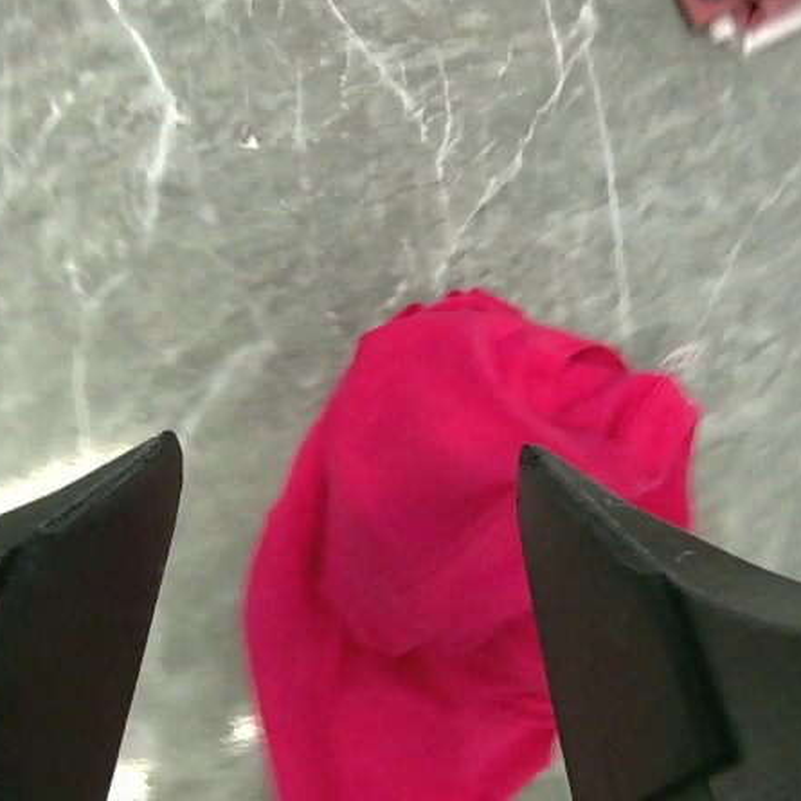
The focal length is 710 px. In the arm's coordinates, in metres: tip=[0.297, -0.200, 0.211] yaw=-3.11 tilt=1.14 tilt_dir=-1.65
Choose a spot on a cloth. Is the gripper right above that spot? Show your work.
Cloth: at (400, 675)
Going straight down, the gripper lands at: (272, 507)
Error right in the image: about 0.057 m
Error up in the image: about -0.071 m
Image right, in the arm's axes = (cos(yaw), sin(yaw)) = (cos(-3.11), sin(-3.11)) = (-1.000, -0.032)
Image up, in the arm's axes = (-sin(yaw), cos(yaw)) = (0.032, -1.000)
Move = error right * image right + error up * image up = 0.057 * (-1.000, -0.032) + (-0.071) * (0.032, -1.000) = (-0.059, 0.069) m
Target = tip + move = (0.297, -0.200) + (-0.059, 0.069) = (0.238, -0.131) m
Distance to move = sqrt((-0.059)^2 + 0.069^2) = 0.091 m
Lined up (within 0.02 m)? 0.091 >= 0.02, so no
